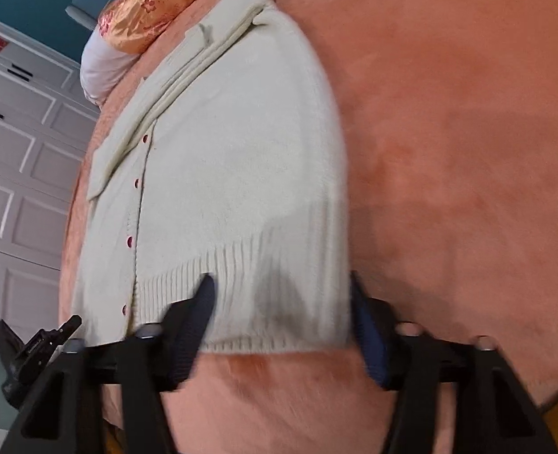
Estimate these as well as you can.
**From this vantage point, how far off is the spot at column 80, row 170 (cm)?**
76.0 centimetres.

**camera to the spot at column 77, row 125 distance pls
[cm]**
133.3 centimetres.

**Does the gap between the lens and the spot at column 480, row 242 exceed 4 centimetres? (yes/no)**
Yes.

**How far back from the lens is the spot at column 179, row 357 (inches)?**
2.9 inches.

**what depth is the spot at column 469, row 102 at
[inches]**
4.3 inches.

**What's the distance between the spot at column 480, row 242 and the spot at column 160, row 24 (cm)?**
106.1 centimetres.

